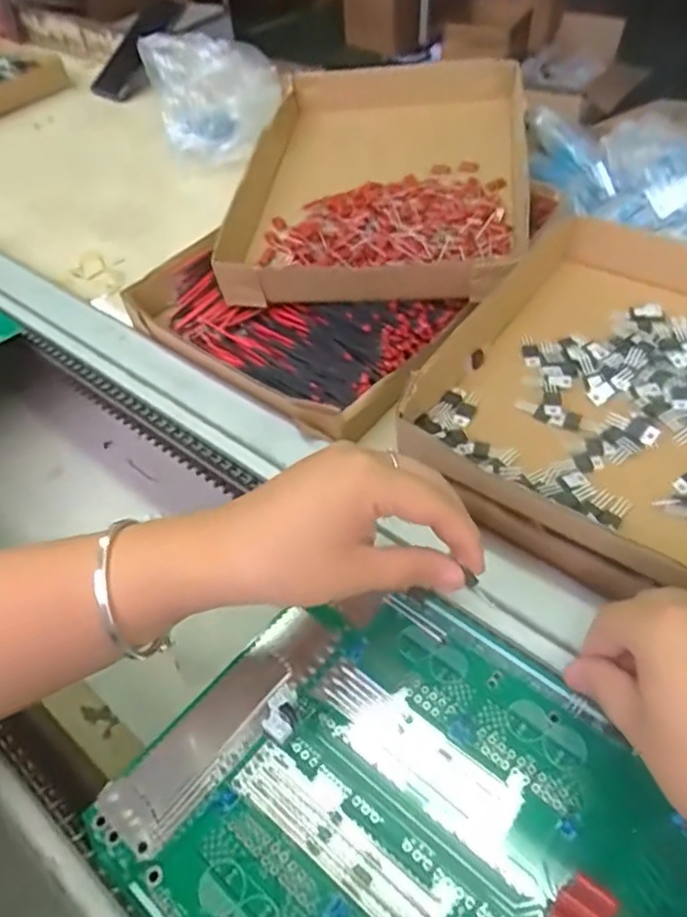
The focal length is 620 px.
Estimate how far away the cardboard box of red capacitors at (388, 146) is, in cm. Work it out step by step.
Edges: (215, 239), (528, 239)
True size ≈ 26.4 cm
Size in pixels = 528 − 215 = 313 px
Depth = focal length × true size ÷ size in pixels = 620 × 26.4 ÷ 313 = 52.3 cm
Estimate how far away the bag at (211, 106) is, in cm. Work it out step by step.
Edges: (152, 88), (282, 88)
True size ≈ 13.3 cm
Size in pixels = 282 − 152 = 130 px
Depth = focal length × true size ÷ size in pixels = 620 × 13.3 ÷ 130 = 63.4 cm
